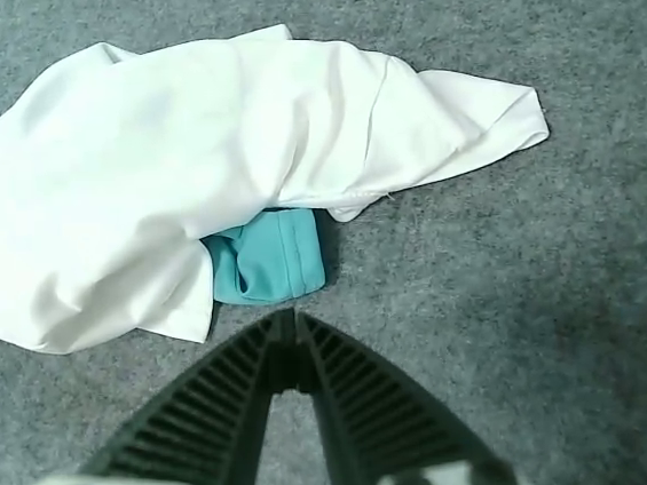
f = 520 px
What's the 3D distance the point at column 186, row 255 to the point at column 107, row 47, in millimeters? No need to be exact.

140

What's the 3D distance the point at column 555, row 332 to the point at column 44, row 381, in millimeters? No need to be exact.

266

What's the 3D distance the point at column 530, row 0 to the point at column 368, row 293, in millimeters? No need to be exact.

181

Guess how far the point at column 92, row 64 is from the lens. (in millimeters) No need to be exact.

281

Tell me: the point at column 107, row 47 or the point at column 368, row 293, which is nearer the camera?

point at column 368, row 293

At what distance from the camera does the point at column 530, row 0 appear, in millimeters? No need to be exact.

278

I'm trying to tell which is farther from the camera, the point at column 44, row 381 or the point at column 555, row 332.

point at column 44, row 381

Can you tell how far the point at column 186, row 255 is from the camera, in millimeters? No need to be exact.

251

